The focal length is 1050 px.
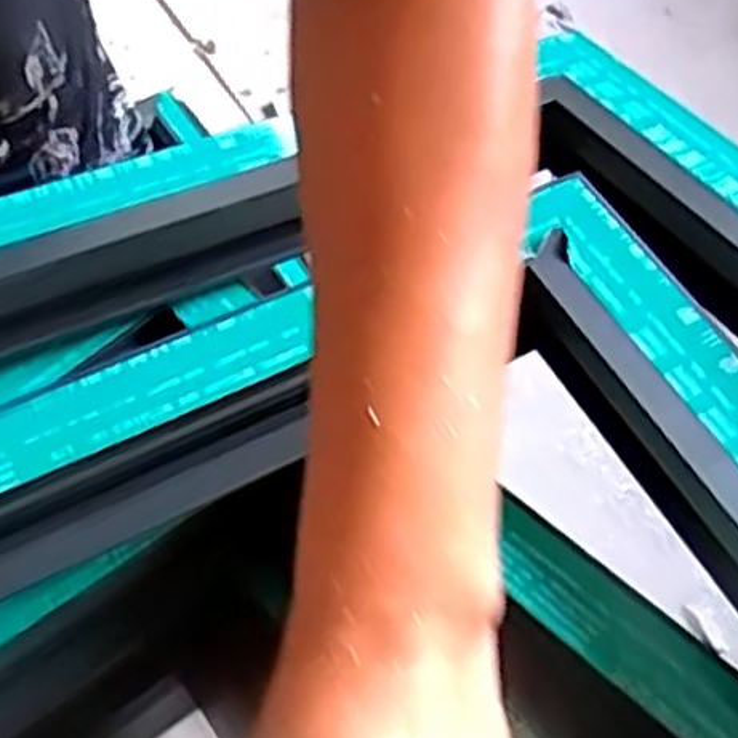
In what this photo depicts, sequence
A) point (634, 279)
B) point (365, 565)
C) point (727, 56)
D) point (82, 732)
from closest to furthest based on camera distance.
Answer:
point (365, 565) → point (634, 279) → point (82, 732) → point (727, 56)

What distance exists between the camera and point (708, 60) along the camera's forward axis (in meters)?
1.470

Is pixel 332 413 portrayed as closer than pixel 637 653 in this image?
Yes

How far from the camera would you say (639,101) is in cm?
65.3

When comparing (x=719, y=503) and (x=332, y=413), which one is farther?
(x=719, y=503)

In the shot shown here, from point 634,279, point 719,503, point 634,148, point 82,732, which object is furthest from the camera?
point 82,732

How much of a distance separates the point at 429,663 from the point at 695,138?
453mm

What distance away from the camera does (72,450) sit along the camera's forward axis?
500 mm

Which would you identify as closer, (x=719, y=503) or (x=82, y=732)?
(x=719, y=503)

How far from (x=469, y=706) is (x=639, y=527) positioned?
0.430 m

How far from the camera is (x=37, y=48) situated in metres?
0.677

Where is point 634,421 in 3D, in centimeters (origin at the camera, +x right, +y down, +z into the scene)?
(13.5, 2.7, 52.5)

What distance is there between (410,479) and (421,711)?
0.182 feet

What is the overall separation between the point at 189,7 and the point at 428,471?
4.251 feet

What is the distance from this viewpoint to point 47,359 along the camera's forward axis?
0.605 meters

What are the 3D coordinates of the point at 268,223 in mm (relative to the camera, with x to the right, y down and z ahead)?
(-57, -83, 600)

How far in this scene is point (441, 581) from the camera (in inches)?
10.49

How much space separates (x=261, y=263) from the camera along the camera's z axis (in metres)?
0.605

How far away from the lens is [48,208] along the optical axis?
58.3cm

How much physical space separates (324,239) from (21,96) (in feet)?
1.516

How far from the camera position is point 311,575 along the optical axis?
26.8cm

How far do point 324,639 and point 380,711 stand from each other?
2.2 centimetres

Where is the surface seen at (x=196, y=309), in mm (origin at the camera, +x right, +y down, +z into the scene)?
(-102, -36, 635)
